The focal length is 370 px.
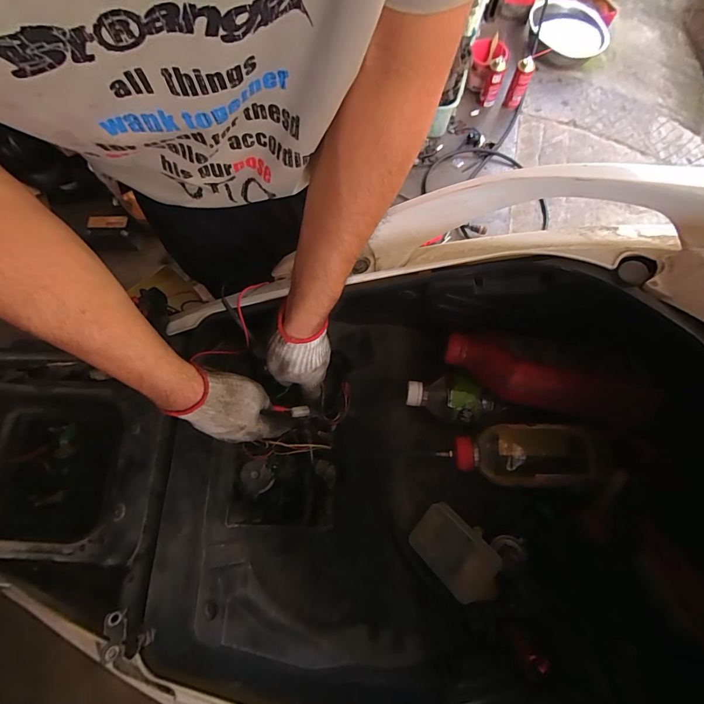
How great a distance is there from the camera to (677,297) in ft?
0.943

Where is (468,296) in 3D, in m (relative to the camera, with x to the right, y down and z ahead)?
(0.132, -0.063, 0.425)

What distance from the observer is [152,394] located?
36.7 centimetres

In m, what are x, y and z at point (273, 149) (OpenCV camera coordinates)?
(-0.066, -0.169, 0.312)

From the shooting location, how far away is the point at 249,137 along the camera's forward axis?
0.310 m

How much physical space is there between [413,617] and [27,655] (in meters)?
1.405

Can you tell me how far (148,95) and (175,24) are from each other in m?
0.051

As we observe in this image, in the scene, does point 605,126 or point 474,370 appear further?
point 605,126

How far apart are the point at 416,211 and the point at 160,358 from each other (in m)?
0.294

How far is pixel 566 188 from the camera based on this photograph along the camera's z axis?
31.6 centimetres

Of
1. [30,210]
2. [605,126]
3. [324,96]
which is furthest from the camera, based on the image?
[605,126]

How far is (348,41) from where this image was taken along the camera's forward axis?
8.53 inches

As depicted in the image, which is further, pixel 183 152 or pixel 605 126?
pixel 605 126

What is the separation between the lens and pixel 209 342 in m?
0.518

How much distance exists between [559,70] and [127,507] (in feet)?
7.810

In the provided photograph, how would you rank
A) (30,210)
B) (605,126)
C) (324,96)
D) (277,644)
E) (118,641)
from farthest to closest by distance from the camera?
(605,126) > (277,644) > (118,641) > (30,210) > (324,96)

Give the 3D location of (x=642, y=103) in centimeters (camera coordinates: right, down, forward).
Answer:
(140.5, -119.9, 180.6)

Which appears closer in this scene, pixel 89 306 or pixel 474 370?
pixel 89 306

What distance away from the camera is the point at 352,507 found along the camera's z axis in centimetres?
51.4

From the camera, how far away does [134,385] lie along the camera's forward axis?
0.356 meters

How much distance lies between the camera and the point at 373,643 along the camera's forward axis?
452mm

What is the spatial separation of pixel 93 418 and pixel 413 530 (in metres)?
0.614

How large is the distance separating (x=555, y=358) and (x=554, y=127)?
1715 mm
